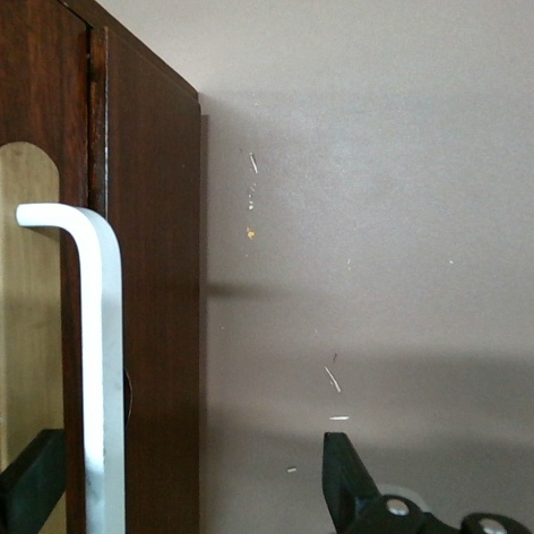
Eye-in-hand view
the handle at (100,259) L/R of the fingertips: left
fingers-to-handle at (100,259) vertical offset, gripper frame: up by 7.0 centimeters
